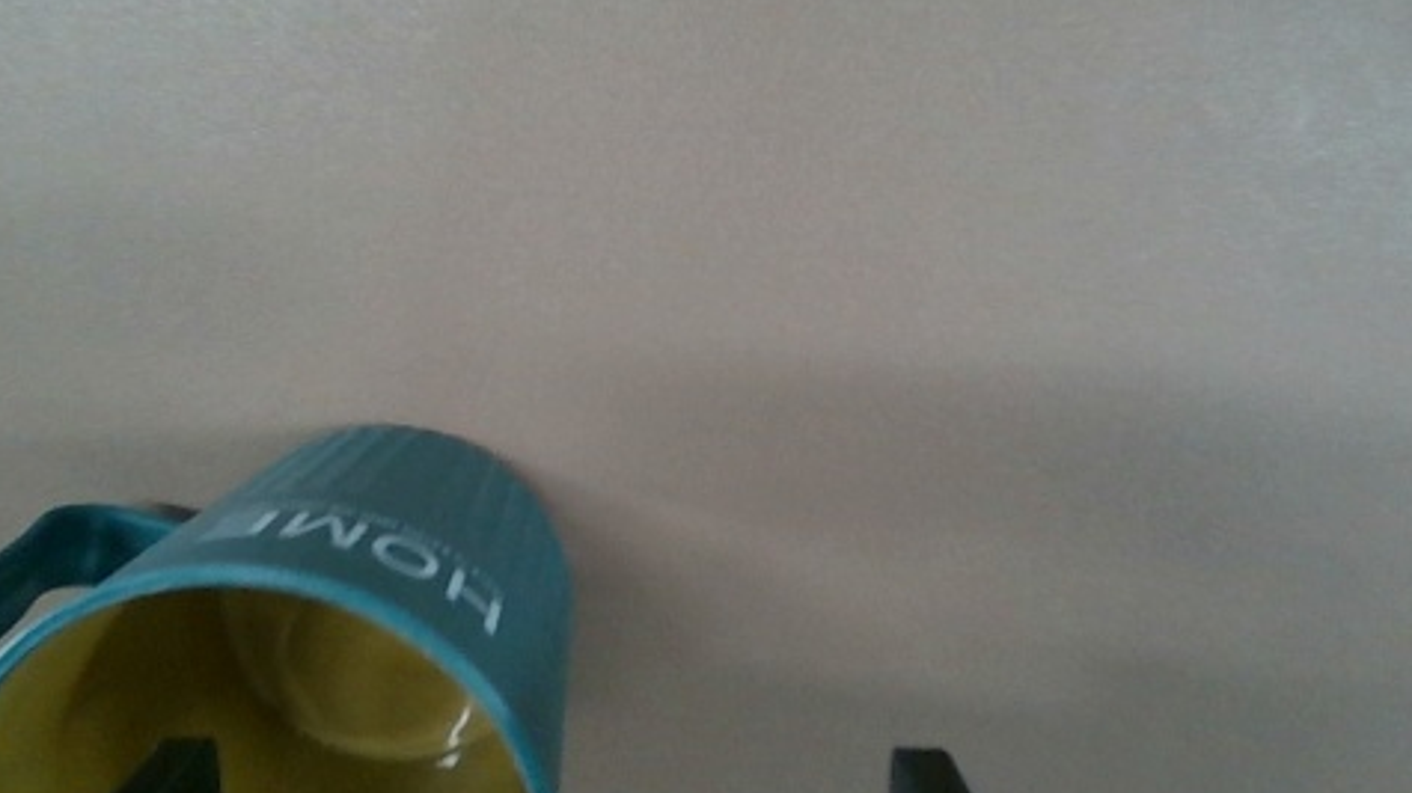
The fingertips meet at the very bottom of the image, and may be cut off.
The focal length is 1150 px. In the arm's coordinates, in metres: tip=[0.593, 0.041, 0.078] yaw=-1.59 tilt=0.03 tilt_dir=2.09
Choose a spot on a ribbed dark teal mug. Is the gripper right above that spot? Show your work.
Ribbed dark teal mug: at (352, 571)
Spot straight below the gripper: (564, 773)
Gap right in the picture ≈ -0.028 m
Gap up in the picture ≈ 0.031 m
Picture right, in the arm's axes = (cos(yaw), sin(yaw)) = (cos(-1.59), sin(-1.59)) = (-0.019, -1.000)
Picture up, in the arm's axes = (-sin(yaw), cos(yaw)) = (1.000, -0.019)
Move = gap right × picture right + gap up × picture up = -0.028 × (-0.019, -1.000) + 0.031 × (1.000, -0.019) = (0.032, 0.027) m
New position = tip + move = (0.593, 0.041) + (0.032, 0.027) = (0.625, 0.068) m
Length of the move = √(0.032² + 0.027²) = 0.042 m
Lined up (within 0.02 m)? 0.042 ≥ 0.02, so no
